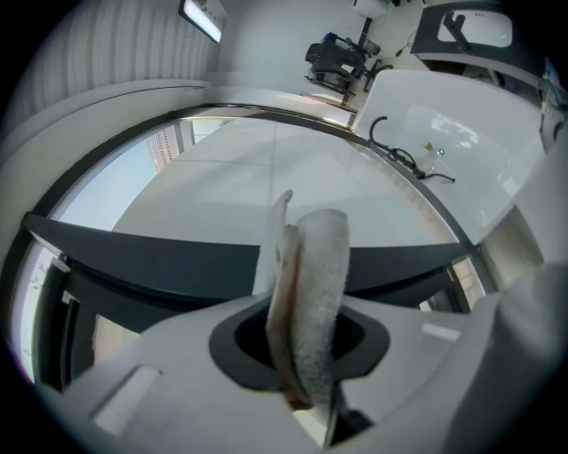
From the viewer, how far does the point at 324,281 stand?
0.247 feet

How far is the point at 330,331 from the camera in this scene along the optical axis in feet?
0.22

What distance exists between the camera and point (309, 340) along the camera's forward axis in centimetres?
6.7

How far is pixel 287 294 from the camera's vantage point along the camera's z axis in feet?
0.26

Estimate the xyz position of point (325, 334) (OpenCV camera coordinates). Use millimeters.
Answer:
(23, 69, 67)

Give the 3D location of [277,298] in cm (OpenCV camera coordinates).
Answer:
(-0.7, 4.7, 7.7)

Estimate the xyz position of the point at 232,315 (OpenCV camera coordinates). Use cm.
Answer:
(-3.0, 5.0, 6.2)

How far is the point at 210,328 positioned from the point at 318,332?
0.06 meters

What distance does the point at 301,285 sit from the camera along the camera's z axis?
80 millimetres

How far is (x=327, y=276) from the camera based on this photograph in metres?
0.08

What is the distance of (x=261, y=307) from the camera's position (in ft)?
0.24

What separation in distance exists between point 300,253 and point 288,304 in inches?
1.38

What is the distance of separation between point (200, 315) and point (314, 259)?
7.5cm

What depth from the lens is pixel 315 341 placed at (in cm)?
6.6

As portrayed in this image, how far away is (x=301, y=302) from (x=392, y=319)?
0.05m

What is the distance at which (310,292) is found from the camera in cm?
7.6
